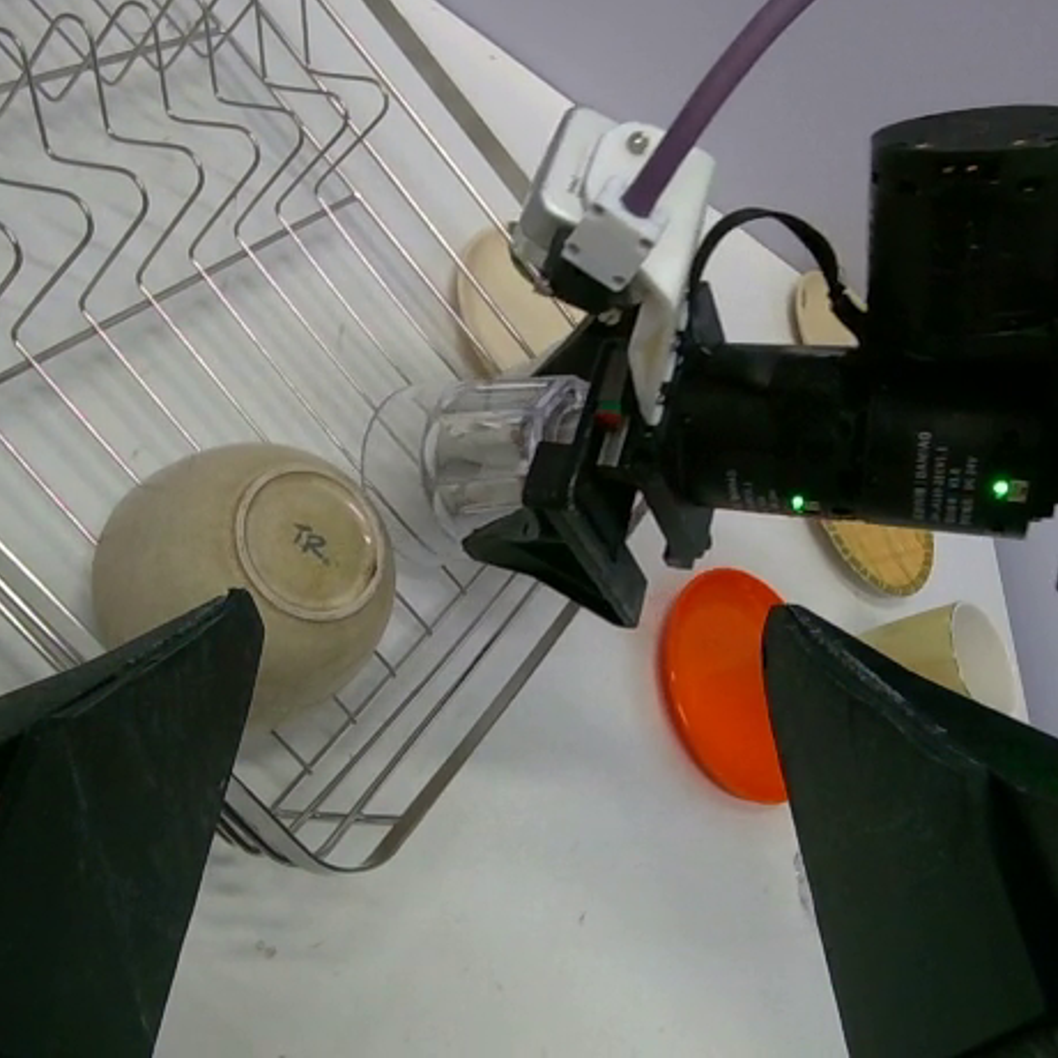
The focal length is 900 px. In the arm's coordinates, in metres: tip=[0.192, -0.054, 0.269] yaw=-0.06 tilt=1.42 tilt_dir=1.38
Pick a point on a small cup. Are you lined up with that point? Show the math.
Small cup: pixel (263, 518)
Where the gripper would land if lowered vertically: (74, 812)
Error right in the picture ~ 0.018 m
Error up in the picture ~ 0.091 m
Picture right, in the arm's axes = (cos(yaw), sin(yaw)) = (cos(-0.06), sin(-0.06)) = (0.998, -0.060)
Picture up, in the arm's axes = (-sin(yaw), cos(yaw)) = (0.060, 0.998)
Move = error right * picture right + error up * picture up = 0.018 * (0.998, -0.060) + 0.091 * (0.060, 0.998) = (0.023, 0.090) m
New position = tip + move = (0.192, -0.054) + (0.023, 0.090) = (0.215, 0.036) m
Distance to move = sqrt(0.023**2 + 0.090**2) = 0.093 m
Lined up (within 0.02 m)? 0.093 >= 0.02, so no
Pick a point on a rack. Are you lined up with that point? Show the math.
Rack: pixel (141, 219)
Where the gripper would land if lowered vertically: (74, 812)
Error right in the picture ~ -0.036 m (as if seen from straight overhead; perspective puts the point's pixel right of the landing spot)
Error up in the picture ~ 0.267 m
Picture right, in the arm's axes = (cos(yaw), sin(yaw)) = (cos(-0.06), sin(-0.06)) = (0.998, -0.060)
Picture up, in the arm's axes = (-sin(yaw), cos(yaw)) = (0.060, 0.998)
Move = error right * picture right + error up * picture up = -0.036 * (0.998, -0.060) + 0.267 * (0.060, 0.998) = (-0.020, 0.269) m
New position = tip + move = (0.192, -0.054) + (-0.020, 0.269) = (0.172, 0.215) m
Distance to move = sqrt((-0.020)**2 + 0.269**2) = 0.270 m
Lined up (within 0.02 m)? 0.270 >= 0.02, so no
